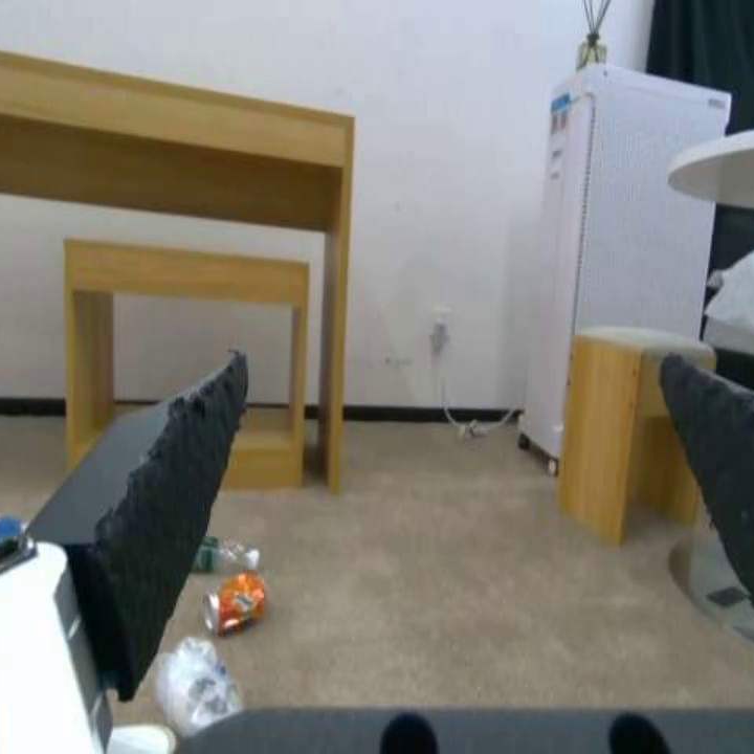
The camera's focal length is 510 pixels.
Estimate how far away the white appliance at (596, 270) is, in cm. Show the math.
Real size ≈ 58.7 cm
Endpoints: (536, 263), (704, 285)
Size in the image = √((704 - 536)² + (285 - 263)²) = 169 px
Distance = focal length × real size / size in the image = 510 × 58.7 / 169 = 177.1 cm
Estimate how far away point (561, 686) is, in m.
0.853
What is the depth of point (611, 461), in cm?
134.8
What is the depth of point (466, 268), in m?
2.169
